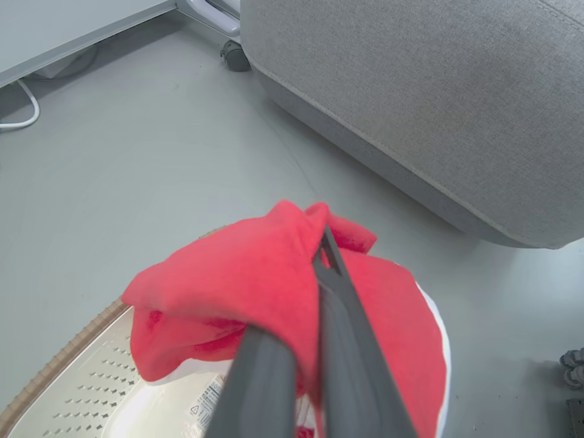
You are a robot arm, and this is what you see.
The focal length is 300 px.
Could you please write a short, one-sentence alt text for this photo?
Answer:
A gripper holds a red cloth above a light-coloured basket, with a grey upholstered piece of furniture nearby.
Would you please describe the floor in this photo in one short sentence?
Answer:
The floor is smooth, plain and grey.
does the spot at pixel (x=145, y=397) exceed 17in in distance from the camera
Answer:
No.
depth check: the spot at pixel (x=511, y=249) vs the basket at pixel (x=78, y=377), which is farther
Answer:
spot at pixel (x=511, y=249)
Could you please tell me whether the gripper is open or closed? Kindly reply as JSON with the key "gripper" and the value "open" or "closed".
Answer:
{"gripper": "closed"}
